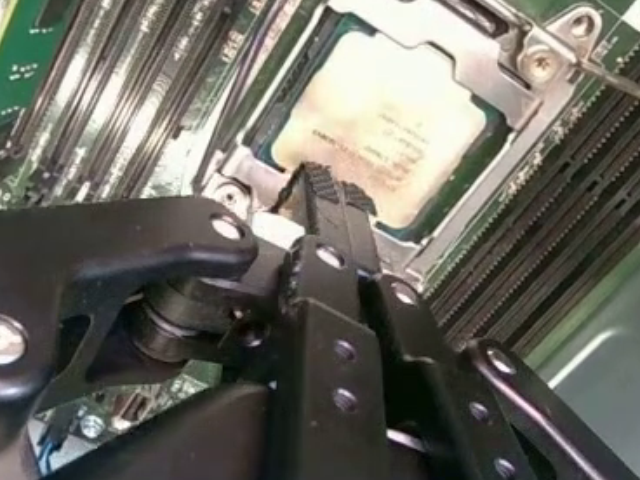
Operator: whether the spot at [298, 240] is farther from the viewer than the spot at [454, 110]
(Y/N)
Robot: N
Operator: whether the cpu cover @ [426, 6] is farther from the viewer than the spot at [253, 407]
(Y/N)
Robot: Y
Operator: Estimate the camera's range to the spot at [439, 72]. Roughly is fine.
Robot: 17cm
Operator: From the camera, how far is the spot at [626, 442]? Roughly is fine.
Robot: 18cm
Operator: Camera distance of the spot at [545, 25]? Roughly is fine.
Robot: 17cm
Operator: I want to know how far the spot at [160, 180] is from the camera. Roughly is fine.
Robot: 18cm
